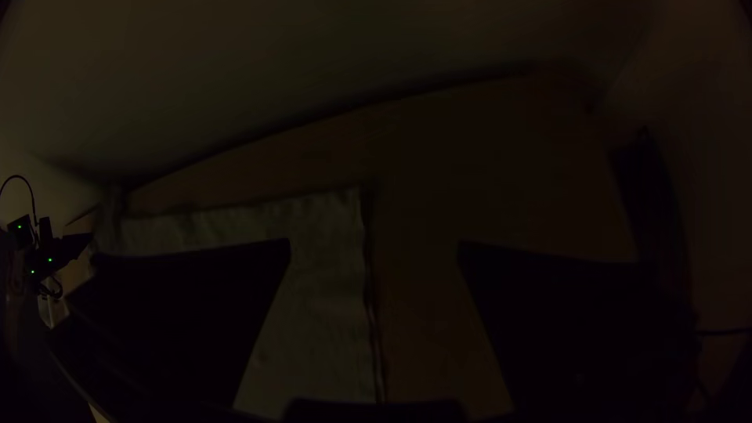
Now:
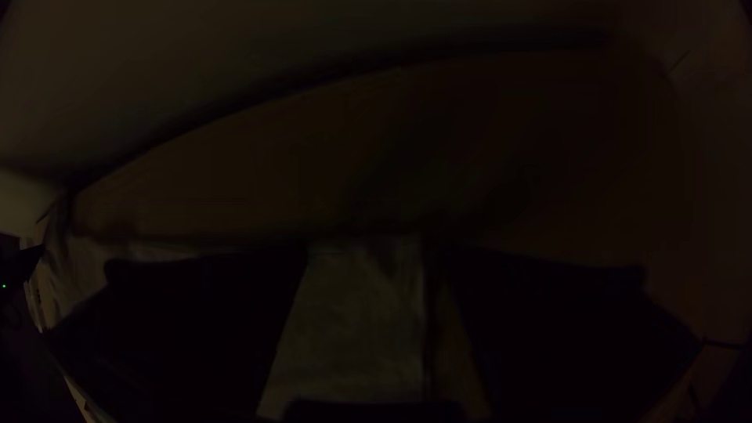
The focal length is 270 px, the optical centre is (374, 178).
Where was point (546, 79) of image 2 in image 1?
[438, 108]
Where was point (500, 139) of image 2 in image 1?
[405, 143]
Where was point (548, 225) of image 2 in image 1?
[432, 184]
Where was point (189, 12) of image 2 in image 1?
[247, 80]
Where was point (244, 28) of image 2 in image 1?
[276, 91]
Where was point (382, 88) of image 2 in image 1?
[347, 123]
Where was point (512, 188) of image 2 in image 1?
[410, 166]
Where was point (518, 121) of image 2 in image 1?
[416, 133]
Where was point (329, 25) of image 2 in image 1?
[322, 89]
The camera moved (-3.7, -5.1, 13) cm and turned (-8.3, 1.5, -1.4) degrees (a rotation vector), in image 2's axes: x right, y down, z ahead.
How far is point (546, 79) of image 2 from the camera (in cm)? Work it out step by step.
In image 1: (438, 108)
Lens distortion: too large to triangulate
Depth: about 12.3 cm
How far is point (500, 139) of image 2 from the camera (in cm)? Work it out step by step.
In image 1: (405, 143)
Lens distortion: too large to triangulate
Depth: about 12.0 cm
